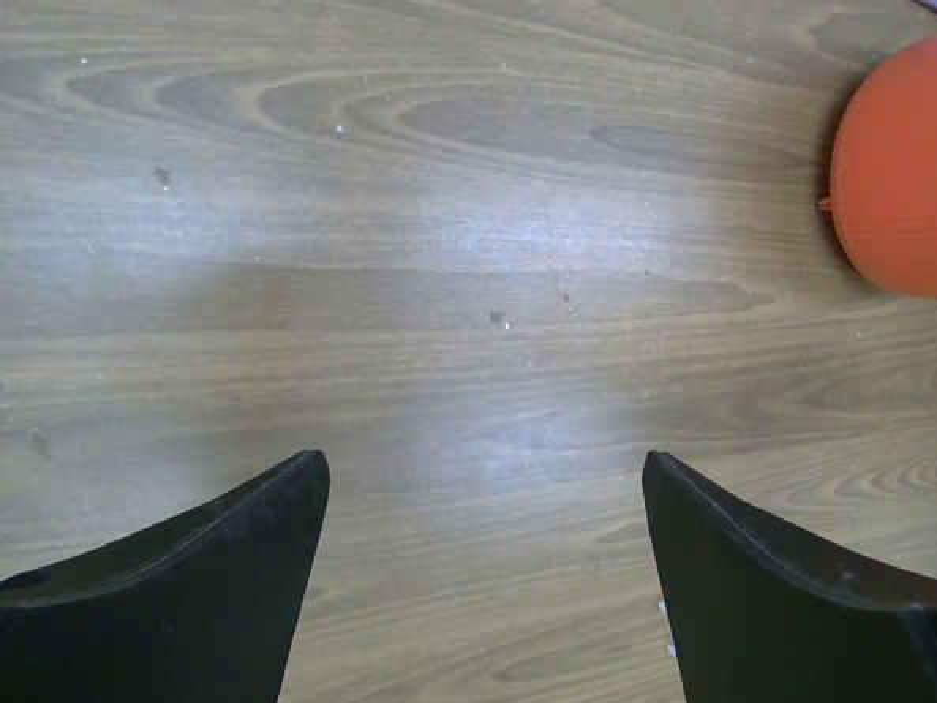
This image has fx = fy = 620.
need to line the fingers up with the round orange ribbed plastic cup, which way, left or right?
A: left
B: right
B: right
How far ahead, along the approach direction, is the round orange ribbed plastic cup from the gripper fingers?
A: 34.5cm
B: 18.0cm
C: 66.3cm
B: 18.0cm
